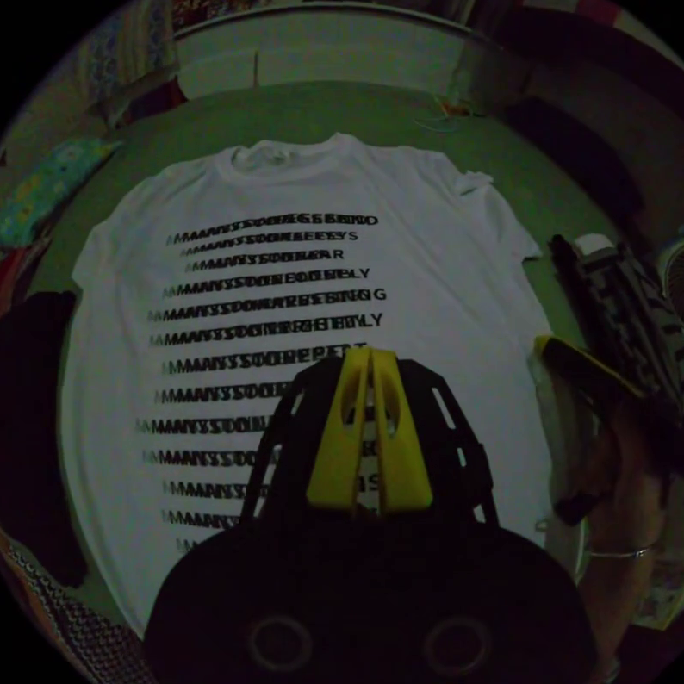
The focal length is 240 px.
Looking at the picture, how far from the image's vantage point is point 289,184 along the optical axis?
0.356 meters

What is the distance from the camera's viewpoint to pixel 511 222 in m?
0.332

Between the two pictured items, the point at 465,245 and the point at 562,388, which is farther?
the point at 465,245

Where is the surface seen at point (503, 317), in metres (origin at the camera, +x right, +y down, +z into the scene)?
(0.200, -0.035, 0.262)

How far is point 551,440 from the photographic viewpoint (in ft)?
0.646

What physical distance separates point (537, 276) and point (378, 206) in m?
0.271

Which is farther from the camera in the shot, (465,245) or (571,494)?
(465,245)

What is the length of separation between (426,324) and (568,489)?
27.1 cm

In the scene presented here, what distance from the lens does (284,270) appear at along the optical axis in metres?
0.287

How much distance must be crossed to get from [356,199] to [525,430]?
0.387 m

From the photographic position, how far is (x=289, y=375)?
0.235 meters

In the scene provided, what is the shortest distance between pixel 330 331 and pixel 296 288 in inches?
2.71

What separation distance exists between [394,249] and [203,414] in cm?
29.5

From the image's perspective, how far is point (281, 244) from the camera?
0.993 ft

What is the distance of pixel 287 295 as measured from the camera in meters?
0.274

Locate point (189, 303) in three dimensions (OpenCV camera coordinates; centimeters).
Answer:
(-18.7, -5.0, 26.9)

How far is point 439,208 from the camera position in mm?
341

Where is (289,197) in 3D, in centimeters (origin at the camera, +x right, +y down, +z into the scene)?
(-8.5, -22.2, 34.1)

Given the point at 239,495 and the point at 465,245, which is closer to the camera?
the point at 239,495

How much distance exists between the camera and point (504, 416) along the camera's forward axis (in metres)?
0.211

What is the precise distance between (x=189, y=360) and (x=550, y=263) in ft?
1.821
